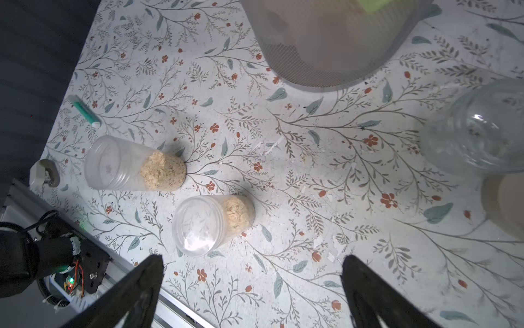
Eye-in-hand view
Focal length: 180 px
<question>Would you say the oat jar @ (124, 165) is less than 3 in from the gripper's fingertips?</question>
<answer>nope</answer>
